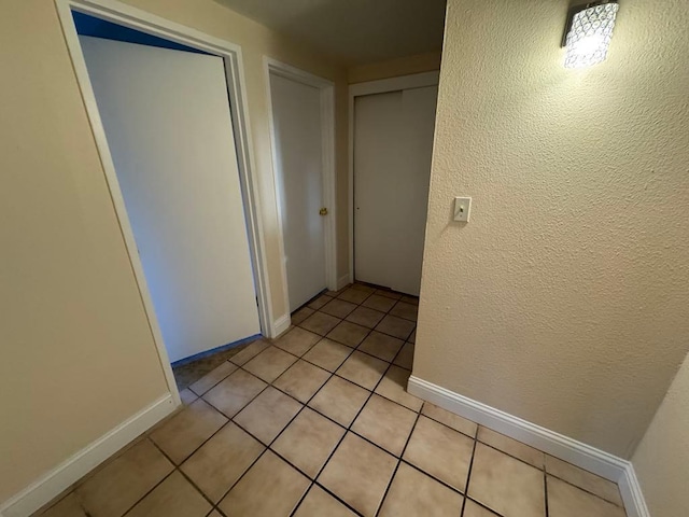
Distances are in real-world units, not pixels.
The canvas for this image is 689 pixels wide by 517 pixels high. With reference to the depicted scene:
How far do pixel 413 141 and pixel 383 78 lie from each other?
591mm

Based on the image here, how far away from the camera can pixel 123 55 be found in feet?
4.33

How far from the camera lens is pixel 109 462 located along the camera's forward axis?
1.28m

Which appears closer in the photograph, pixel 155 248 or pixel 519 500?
pixel 519 500

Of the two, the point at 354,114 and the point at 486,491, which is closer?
the point at 486,491

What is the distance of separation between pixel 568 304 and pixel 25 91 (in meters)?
2.16

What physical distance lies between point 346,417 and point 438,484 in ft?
1.71

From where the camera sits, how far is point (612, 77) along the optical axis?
0.86m

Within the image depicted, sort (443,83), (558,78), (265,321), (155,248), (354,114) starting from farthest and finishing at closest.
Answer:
(354,114) > (265,321) > (155,248) > (443,83) > (558,78)

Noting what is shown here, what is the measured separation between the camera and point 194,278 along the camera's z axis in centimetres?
178

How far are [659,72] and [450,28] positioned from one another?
667 millimetres

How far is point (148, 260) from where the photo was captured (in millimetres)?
1595

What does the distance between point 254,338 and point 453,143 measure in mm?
1942

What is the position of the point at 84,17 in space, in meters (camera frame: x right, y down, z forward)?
(-1.48, -1.37, 1.53)

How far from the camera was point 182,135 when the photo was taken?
1.54 m

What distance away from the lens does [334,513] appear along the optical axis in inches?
42.3

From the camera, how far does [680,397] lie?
3.09ft

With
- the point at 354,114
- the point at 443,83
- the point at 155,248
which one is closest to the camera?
the point at 443,83

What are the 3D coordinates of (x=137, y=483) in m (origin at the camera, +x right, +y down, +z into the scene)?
(-0.92, 1.00, 1.20)

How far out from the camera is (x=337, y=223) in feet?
8.98

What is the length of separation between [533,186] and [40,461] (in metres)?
2.28

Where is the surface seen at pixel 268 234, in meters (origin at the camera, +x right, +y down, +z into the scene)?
(-0.56, -0.18, 1.97)

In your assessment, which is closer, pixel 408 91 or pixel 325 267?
pixel 408 91
